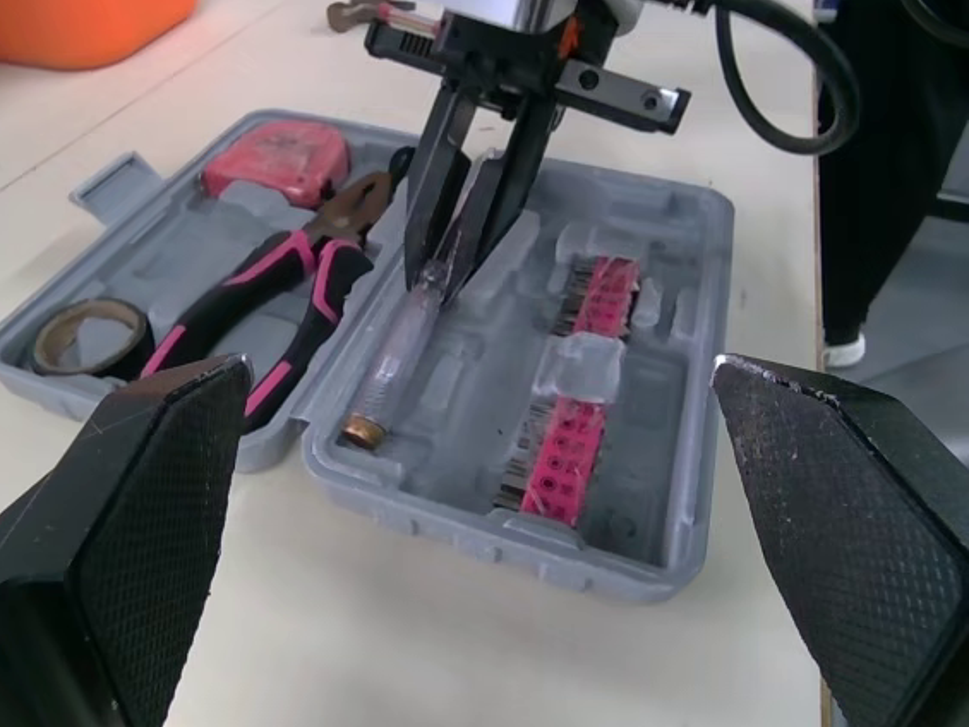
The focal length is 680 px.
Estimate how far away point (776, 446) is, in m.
0.09
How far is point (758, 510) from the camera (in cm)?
9.0
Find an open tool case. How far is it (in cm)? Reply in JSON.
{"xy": [686, 283], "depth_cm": 27.1}
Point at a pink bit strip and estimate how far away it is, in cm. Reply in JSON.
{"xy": [573, 414], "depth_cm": 21.5}
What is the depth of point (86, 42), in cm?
43.3
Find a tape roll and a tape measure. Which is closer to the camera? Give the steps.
Tape roll: at (86, 336), depth ≈ 25.6 cm
Tape measure: at (276, 165), depth ≈ 32.2 cm
Compare the depths: 25.6 < 32.2
Answer: tape roll
